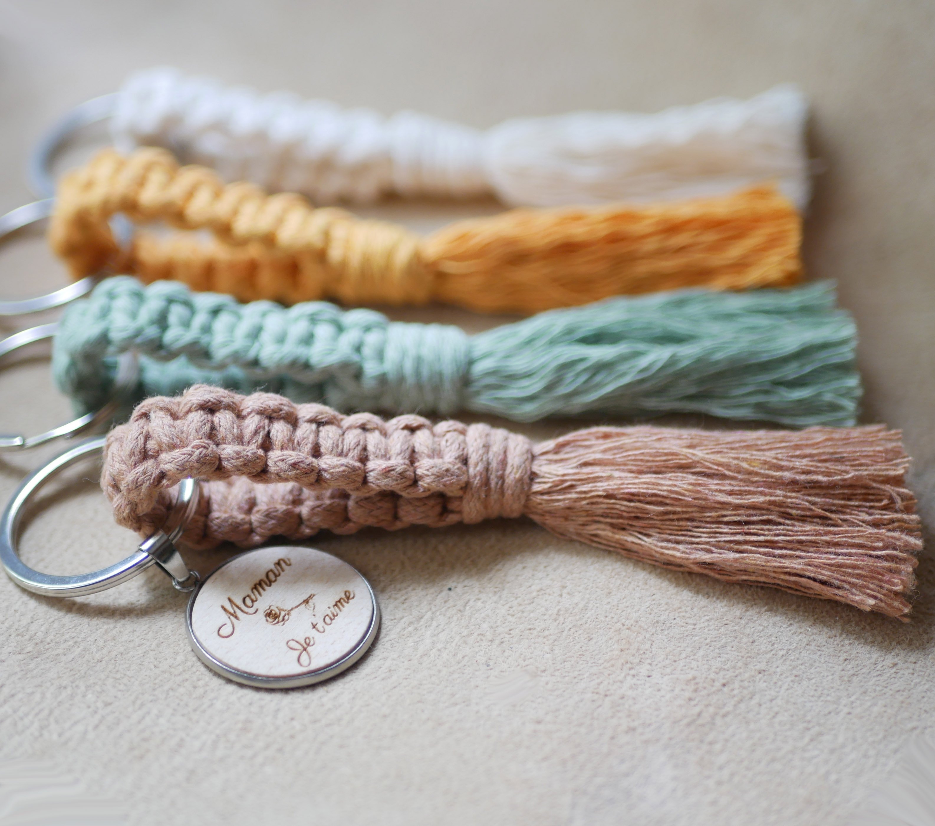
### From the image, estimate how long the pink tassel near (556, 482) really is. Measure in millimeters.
Probably 110 mm.

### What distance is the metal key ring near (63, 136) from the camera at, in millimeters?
Around 219 mm.

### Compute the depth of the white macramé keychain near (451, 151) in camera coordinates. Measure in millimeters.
Depth: 207 mm.

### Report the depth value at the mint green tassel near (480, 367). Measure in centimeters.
About 17.8 cm.

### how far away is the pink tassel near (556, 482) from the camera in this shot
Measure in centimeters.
I'd say 16.3 cm.

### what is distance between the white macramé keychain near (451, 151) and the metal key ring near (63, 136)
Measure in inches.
2.9 in

